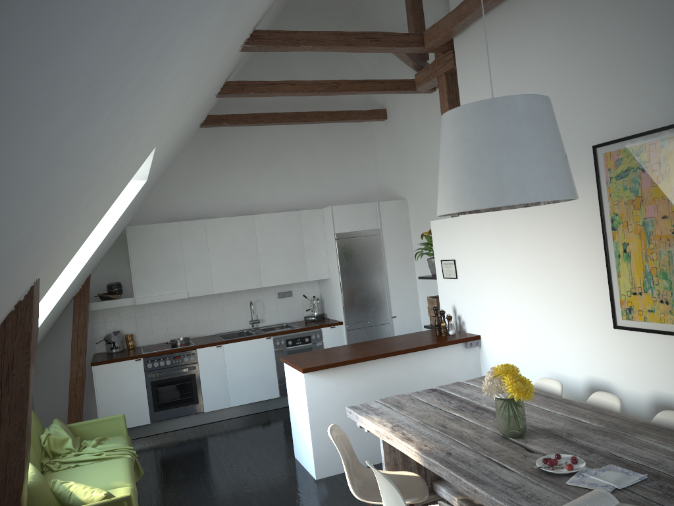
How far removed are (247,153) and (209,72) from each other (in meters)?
4.15

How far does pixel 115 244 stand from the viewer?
709cm

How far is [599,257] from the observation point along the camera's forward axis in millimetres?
3828

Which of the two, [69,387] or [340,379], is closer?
[340,379]

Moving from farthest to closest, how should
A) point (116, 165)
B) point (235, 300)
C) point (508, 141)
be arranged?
point (235, 300) → point (508, 141) → point (116, 165)

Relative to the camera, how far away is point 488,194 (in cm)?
268

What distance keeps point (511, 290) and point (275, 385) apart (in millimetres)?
3341

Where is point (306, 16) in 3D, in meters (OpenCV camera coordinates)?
(-0.38, -2.97, 7.31)

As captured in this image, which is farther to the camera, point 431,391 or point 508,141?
point 431,391

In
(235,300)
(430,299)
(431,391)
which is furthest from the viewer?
(235,300)

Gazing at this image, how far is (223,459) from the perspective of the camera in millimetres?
5463

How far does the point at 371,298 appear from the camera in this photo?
24.2 ft

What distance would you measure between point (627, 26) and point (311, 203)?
5.02 meters

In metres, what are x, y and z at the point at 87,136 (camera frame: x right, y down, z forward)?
(-0.65, -0.30, 1.51)

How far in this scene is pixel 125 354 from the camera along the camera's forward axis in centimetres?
665

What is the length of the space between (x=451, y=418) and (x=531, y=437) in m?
0.55

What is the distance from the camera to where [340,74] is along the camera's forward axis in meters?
8.17

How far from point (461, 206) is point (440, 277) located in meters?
3.08

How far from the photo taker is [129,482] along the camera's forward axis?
157 inches

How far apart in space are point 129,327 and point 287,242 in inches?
86.1

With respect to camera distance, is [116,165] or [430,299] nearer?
[116,165]

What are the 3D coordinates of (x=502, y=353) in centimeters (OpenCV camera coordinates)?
(141, 85, 496)

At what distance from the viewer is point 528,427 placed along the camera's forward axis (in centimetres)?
310
